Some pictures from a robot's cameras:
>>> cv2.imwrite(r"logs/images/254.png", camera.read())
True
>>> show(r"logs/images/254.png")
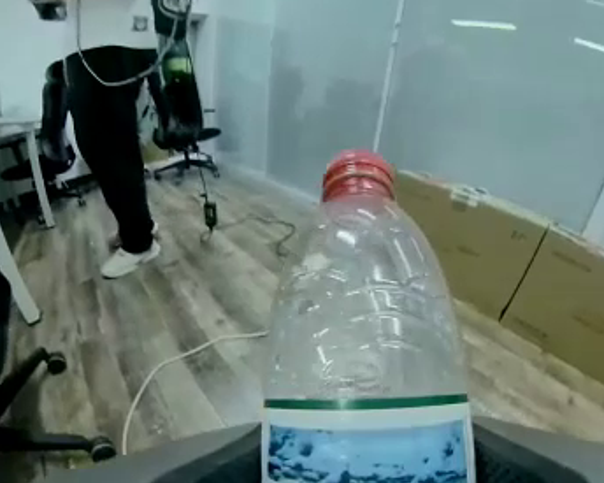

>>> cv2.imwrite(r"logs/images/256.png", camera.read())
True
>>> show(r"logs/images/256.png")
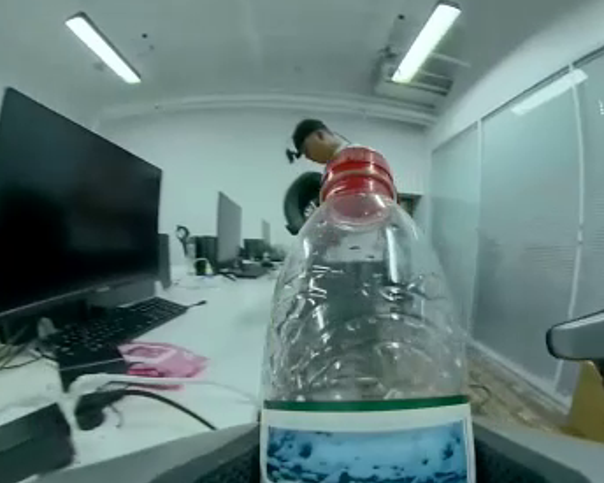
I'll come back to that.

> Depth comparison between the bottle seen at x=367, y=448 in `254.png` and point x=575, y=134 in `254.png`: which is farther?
Point x=575, y=134 in `254.png` is the farther one.
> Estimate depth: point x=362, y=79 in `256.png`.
Roughly 131.8 inches.
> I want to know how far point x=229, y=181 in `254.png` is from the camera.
Maybe 98.2 inches.
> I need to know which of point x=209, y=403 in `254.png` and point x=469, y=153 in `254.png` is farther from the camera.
Point x=469, y=153 in `254.png` lies farther out.
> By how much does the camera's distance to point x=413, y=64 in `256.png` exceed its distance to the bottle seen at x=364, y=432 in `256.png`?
Roughly 88.0 inches farther from the camera.
